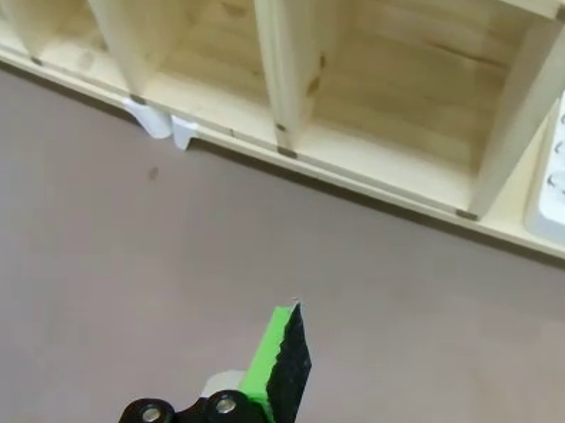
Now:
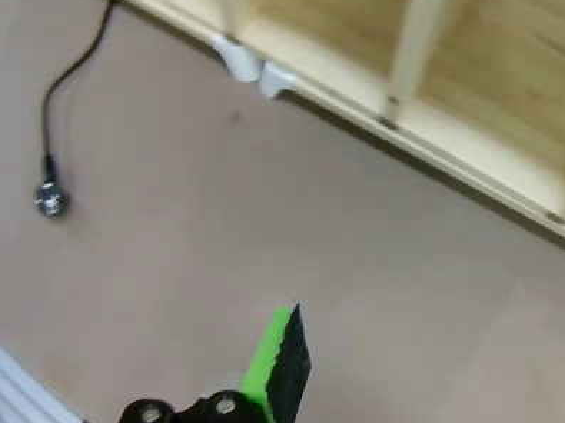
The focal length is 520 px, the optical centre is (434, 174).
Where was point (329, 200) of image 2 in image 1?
[249, 236]
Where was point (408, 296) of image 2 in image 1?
[336, 316]
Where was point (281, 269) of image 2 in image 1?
[210, 308]
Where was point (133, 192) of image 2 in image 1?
[72, 255]
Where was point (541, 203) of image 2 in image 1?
[449, 203]
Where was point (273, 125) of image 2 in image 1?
[190, 173]
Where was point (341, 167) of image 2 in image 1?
[256, 203]
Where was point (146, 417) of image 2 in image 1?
on the gripper
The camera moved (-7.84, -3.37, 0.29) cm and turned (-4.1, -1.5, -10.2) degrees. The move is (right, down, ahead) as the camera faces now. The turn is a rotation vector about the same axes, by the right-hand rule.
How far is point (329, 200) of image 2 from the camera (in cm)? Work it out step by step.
In image 1: (249, 236)
Lens distortion: too large to triangulate
Depth by eye: about 52.2 cm
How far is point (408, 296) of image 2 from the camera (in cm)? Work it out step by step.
In image 1: (336, 316)
Lens distortion: too large to triangulate
Depth by eye: about 50.3 cm
